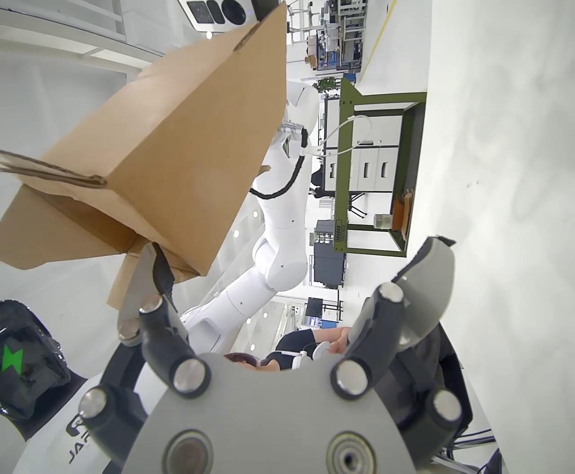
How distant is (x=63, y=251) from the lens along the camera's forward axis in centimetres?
12.5

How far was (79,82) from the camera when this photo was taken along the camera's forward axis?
2586 mm

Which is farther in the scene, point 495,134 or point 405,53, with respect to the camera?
point 405,53

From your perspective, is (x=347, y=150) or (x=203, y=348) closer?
(x=203, y=348)

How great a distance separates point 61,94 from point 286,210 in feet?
12.654

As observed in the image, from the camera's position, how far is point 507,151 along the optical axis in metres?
0.213

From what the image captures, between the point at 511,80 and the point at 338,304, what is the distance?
5.317 meters

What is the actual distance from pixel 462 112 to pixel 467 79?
0.044 meters

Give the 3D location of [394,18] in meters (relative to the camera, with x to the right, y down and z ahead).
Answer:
(0.972, -1.842, 1.791)

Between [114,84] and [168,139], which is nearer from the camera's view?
[168,139]

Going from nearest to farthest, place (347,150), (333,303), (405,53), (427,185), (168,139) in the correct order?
1. (168,139)
2. (427,185)
3. (347,150)
4. (405,53)
5. (333,303)

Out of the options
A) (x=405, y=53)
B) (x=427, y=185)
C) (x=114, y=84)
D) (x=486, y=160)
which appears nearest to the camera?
(x=486, y=160)

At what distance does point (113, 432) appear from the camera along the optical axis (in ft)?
0.162

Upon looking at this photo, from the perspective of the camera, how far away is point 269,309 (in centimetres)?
545.4

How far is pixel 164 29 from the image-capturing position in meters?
3.112

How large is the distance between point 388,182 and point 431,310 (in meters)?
1.428

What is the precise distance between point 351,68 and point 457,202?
3721mm

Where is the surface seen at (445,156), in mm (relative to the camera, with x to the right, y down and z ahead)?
(262, -109, 341)

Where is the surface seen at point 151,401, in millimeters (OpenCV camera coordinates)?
(-203, 270, 297)

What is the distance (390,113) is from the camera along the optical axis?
2.918ft

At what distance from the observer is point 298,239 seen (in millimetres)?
438

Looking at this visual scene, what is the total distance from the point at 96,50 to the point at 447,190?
395.1cm

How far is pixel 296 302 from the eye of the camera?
212.04 inches
